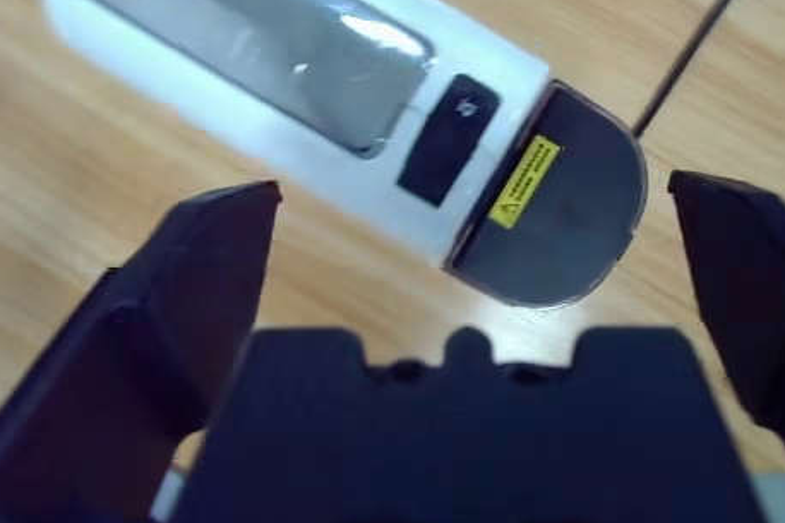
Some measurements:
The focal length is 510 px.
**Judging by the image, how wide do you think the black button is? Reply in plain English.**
Looks like 2.0 centimeters.

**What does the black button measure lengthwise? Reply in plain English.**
Somewhere around 4.7 centimeters.

